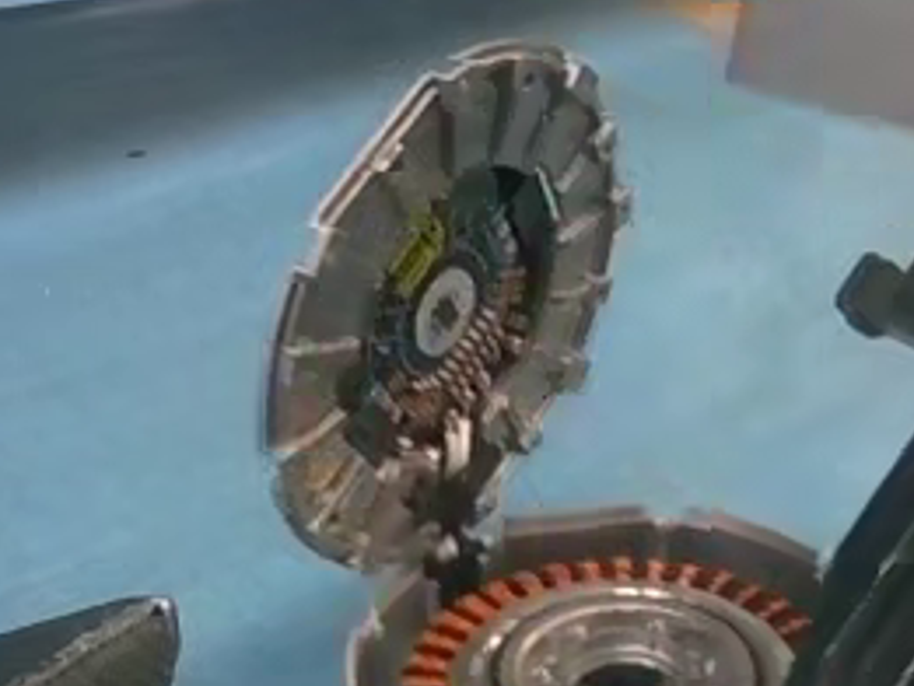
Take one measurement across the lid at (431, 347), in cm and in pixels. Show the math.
Physical size ~ 8.5 cm
Edges: (371, 564), (516, 45)
Apparent size = sqrt((516 - 371)**2 + (564 - 45)**2) = 539 px
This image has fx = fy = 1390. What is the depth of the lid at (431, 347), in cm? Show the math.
Distance = focal length * physical size / apparent size = 1390 * 8.5 / 539 = 21.9 cm
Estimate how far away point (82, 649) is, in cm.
8.8
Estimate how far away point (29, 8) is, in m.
0.608
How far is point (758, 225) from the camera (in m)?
0.433
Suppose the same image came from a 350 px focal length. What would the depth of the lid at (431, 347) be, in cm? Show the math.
Distance = focal length * physical size / apparent size = 350 * 8.5 / 539 = 5.5 cm
